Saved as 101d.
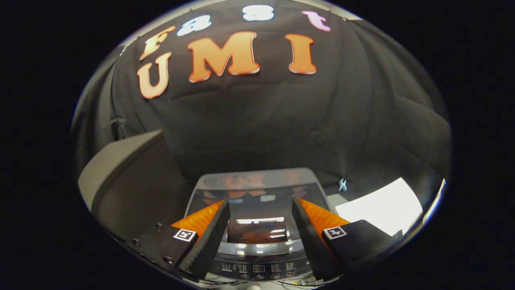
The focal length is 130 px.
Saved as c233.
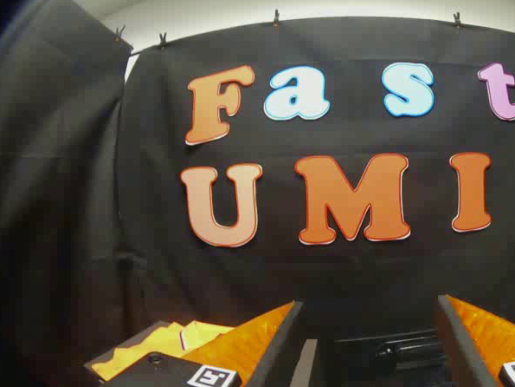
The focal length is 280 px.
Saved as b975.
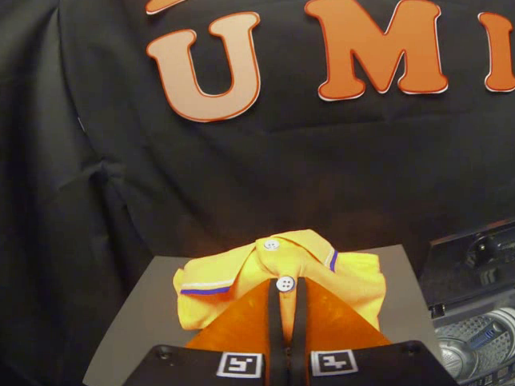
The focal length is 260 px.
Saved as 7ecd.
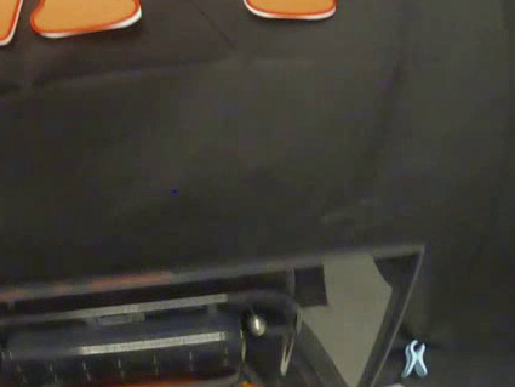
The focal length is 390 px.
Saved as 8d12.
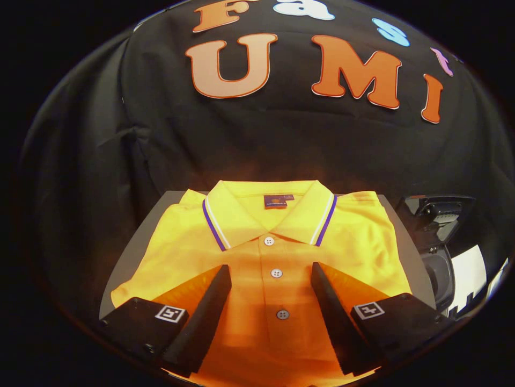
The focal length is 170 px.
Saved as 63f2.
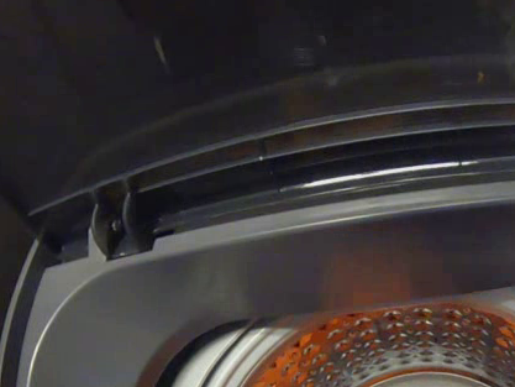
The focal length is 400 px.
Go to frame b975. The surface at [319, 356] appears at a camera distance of 7.0 cm.
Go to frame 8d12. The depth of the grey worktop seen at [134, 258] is 16.8 cm.
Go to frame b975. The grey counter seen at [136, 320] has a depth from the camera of 27.6 cm.
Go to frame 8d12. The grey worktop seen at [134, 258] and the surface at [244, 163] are 59.4 cm apart.
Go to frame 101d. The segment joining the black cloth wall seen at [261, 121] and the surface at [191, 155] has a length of 52.9 cm.
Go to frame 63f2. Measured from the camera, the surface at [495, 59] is 15.1 cm away.
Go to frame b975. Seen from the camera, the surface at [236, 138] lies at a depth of 69.7 cm.
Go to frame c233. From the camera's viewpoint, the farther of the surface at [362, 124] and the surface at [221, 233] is the surface at [221, 233].
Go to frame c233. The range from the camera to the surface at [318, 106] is 91.3 cm.
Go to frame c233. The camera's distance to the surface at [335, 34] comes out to 91.9 cm.
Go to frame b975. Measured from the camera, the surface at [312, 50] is 52.5 cm away.
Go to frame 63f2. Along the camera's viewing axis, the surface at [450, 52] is 15.6 cm out.
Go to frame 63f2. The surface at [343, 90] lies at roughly 17.8 cm from the camera.
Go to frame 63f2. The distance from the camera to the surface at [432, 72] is 16.4 cm.
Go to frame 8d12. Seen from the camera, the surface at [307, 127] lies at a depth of 57.0 cm.
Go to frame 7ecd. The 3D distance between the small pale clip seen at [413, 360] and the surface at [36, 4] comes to 147.8 cm.
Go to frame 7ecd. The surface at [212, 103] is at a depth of 59.8 cm.
